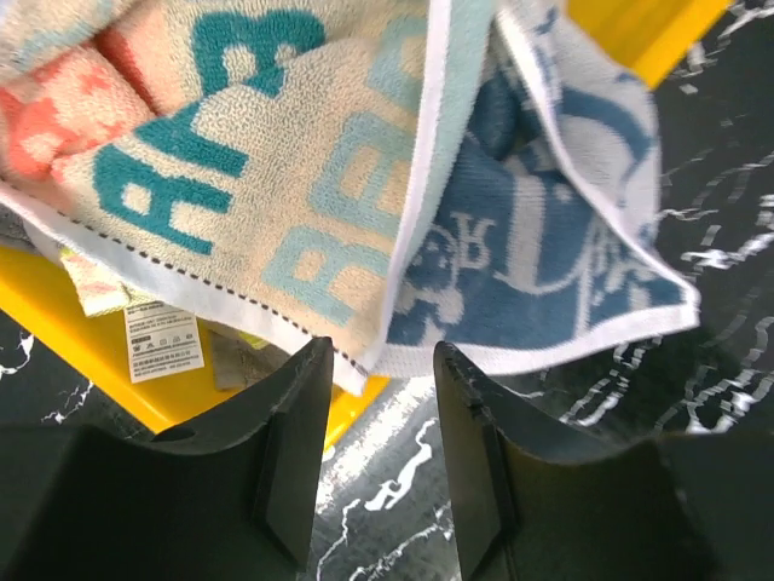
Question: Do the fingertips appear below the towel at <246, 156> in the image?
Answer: yes

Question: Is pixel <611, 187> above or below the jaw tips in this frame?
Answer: above

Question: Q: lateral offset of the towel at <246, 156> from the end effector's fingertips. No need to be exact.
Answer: 4 centimetres left

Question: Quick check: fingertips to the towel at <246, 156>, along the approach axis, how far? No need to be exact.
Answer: 4 centimetres

